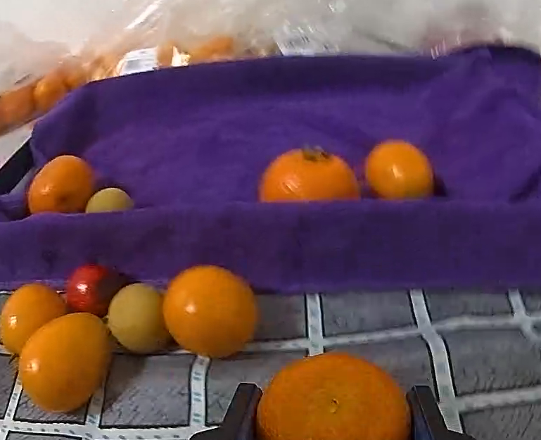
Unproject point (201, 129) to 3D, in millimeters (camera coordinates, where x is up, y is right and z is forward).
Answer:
(65, -50, 303)

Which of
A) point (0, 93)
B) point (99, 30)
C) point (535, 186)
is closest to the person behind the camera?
point (535, 186)

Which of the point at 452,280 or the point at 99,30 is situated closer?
the point at 452,280

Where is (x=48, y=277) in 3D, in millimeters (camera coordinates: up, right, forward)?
(-23, -105, 184)

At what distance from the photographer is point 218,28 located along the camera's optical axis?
396 millimetres

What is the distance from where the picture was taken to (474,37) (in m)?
0.332

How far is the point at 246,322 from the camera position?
14.5 centimetres

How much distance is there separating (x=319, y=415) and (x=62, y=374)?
3.62 inches

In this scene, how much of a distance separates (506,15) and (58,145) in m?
0.420

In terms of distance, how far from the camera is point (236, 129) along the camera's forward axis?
29.5 cm

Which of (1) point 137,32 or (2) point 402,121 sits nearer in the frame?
(2) point 402,121

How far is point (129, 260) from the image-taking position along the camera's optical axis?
0.569 feet

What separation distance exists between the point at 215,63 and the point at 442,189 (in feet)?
0.682

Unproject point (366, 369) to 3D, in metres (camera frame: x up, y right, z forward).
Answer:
(-0.037, 0.023, 0.101)

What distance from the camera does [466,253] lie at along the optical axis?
156 mm

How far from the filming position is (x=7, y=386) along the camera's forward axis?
5.88 inches

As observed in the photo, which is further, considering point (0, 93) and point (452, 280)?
point (0, 93)

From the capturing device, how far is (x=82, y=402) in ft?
0.439

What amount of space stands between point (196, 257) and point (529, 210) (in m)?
0.133

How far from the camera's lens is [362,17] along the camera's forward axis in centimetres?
33.3

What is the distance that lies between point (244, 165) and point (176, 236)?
0.097 meters

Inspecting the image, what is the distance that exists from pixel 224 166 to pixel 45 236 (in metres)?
0.115

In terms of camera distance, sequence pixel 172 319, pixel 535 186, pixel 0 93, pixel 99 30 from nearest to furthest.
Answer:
pixel 172 319 → pixel 535 186 → pixel 0 93 → pixel 99 30
